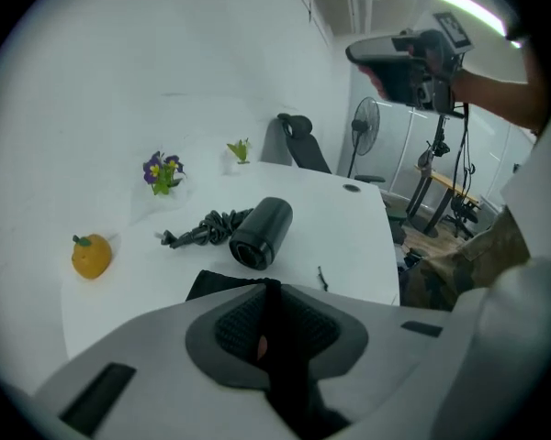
Which lies at a shorter distance from the camera: the point at x=196, y=152 or the point at x=354, y=236?
(A) the point at x=196, y=152 (B) the point at x=354, y=236
=> (B)
Which lies at a shorter distance from the camera: the point at x=344, y=238 or the point at x=395, y=184?
(A) the point at x=344, y=238 (B) the point at x=395, y=184
=> (A)
Which lies at a shorter distance from the camera: the point at x=252, y=236 or the point at x=187, y=209?
(A) the point at x=252, y=236 (B) the point at x=187, y=209
=> (A)
Please tell me the depth of the point at x=230, y=142 as seen from the camera.
(A) 51.9 cm (B) 29.0 cm
=> (A)
